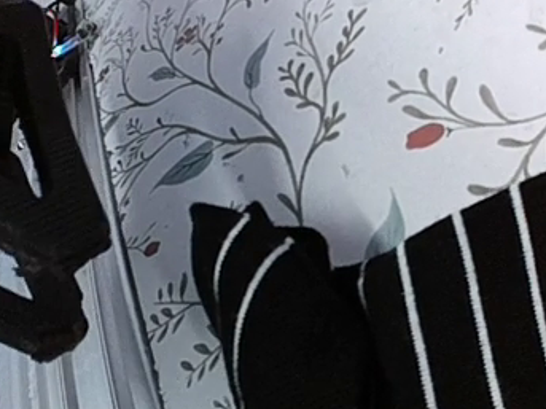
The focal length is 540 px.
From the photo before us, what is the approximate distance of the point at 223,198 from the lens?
17.2cm

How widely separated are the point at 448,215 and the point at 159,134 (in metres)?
0.145

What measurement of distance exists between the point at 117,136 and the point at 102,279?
8.5 cm

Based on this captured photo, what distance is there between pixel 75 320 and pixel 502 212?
0.094 meters

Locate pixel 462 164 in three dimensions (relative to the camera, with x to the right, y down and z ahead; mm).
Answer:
(42, -9, 117)

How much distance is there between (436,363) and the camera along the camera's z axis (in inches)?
3.48

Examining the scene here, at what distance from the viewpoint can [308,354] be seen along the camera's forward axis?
0.324 ft

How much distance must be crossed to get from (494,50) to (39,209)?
4.38 inches

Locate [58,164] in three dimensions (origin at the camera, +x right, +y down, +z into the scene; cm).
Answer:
(-4.6, -0.9, 11.0)

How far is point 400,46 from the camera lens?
149mm

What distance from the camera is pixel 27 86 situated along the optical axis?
119 millimetres

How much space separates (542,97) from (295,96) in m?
0.082

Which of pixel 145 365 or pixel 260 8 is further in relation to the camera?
pixel 260 8

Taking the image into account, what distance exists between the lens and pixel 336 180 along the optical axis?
0.141m

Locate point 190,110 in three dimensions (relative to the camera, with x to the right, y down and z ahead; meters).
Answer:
(-0.034, -0.038, 0.217)

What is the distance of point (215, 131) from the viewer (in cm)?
19.5

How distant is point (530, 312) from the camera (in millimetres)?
82

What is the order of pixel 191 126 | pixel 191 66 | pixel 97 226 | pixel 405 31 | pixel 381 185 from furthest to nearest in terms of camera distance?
pixel 191 66 > pixel 191 126 > pixel 405 31 > pixel 381 185 > pixel 97 226

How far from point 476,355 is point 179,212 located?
12.4cm

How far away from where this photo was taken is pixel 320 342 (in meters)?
0.099

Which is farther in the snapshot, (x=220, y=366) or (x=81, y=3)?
(x=81, y=3)

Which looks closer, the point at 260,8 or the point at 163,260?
the point at 163,260

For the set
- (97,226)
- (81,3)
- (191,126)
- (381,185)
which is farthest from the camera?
(81,3)
